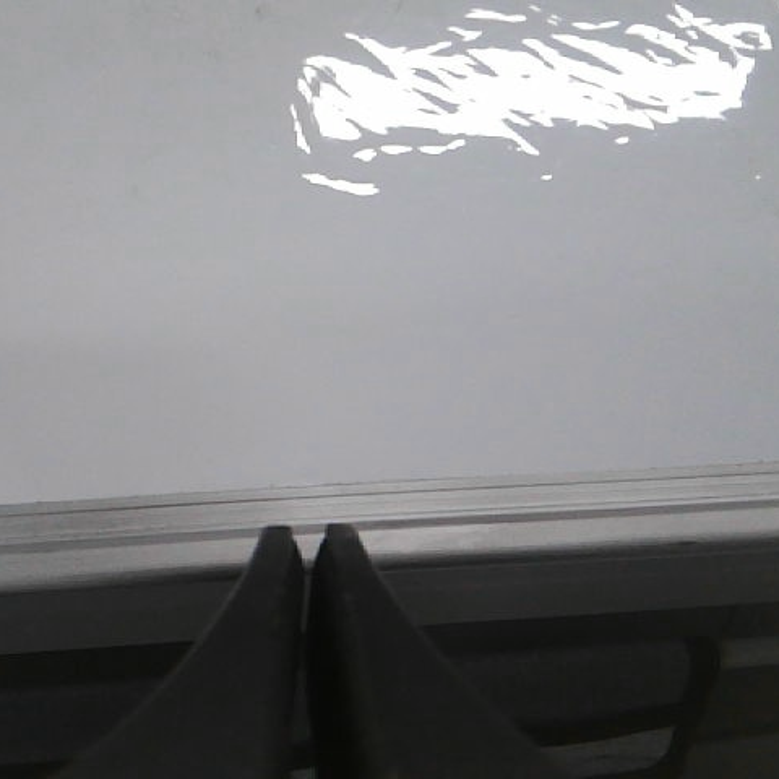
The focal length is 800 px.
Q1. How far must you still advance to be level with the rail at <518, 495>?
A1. 6.8 centimetres.

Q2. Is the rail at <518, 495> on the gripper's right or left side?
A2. Right.

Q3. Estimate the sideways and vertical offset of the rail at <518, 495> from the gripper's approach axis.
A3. 5.1 centimetres to the right and 2.5 centimetres down.

